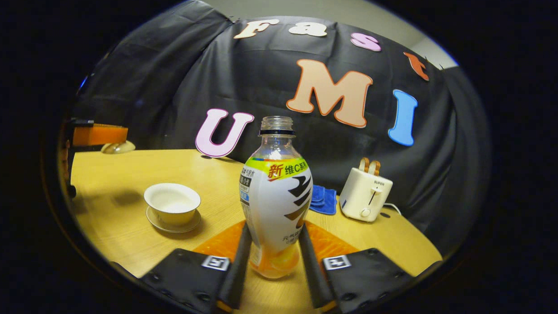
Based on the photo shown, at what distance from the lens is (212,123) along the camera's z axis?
2.277 feet

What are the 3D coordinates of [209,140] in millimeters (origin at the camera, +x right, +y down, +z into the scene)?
(-360, -100, 689)

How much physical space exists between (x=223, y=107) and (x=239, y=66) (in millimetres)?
281

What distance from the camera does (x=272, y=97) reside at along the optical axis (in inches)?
24.68

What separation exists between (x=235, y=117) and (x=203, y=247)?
0.69 metres

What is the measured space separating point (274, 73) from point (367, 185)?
0.67m

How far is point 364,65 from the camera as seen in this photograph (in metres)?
0.47

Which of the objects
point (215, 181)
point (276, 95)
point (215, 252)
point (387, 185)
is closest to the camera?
point (215, 252)

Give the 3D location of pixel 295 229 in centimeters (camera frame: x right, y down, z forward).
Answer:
(1.3, 6.3, 9.8)

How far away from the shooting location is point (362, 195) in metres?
0.34

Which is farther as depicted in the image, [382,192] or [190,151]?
[190,151]

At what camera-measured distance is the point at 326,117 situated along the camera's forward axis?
1.901 ft

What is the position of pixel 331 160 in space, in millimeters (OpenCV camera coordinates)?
(223, 17, 591)

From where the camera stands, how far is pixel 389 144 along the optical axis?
1.607ft

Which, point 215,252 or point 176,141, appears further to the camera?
point 176,141

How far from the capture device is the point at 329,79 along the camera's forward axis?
1.779ft

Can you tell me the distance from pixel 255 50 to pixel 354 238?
1.01 m

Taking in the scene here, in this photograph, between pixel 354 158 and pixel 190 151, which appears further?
pixel 190 151

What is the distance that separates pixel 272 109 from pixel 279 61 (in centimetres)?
31.1

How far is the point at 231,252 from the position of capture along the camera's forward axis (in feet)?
0.25

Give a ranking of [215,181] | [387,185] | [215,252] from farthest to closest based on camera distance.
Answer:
[215,181]
[387,185]
[215,252]

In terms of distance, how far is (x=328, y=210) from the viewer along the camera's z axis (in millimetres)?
390

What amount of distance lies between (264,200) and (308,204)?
0.04 metres
